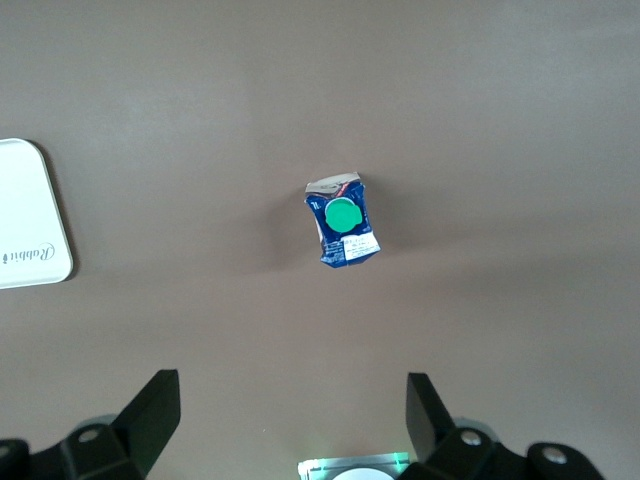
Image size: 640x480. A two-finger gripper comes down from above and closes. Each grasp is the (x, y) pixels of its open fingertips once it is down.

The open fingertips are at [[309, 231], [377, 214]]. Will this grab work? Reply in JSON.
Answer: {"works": true}

